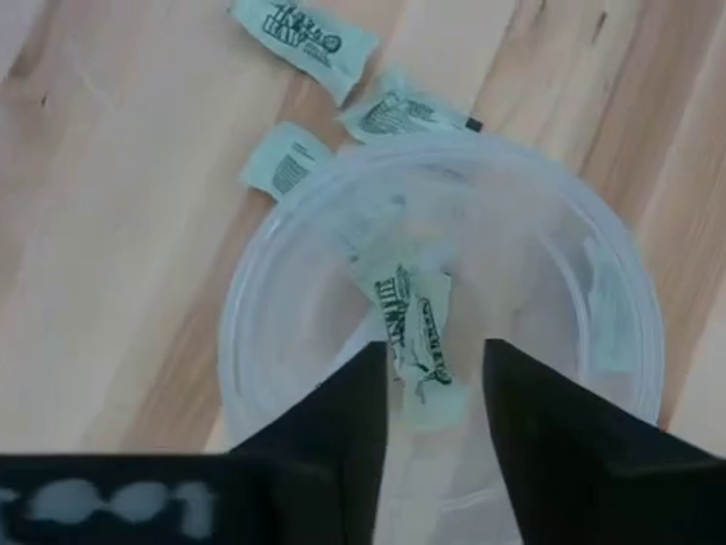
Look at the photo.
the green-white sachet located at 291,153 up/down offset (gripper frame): up: 1.4 in
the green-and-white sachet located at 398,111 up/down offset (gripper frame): up: 2.0 in
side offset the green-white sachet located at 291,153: left: 2.1 in
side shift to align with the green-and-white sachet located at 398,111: left: 0.4 in
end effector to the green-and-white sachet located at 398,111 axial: 4.5 in
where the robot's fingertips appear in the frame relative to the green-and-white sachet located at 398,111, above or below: below
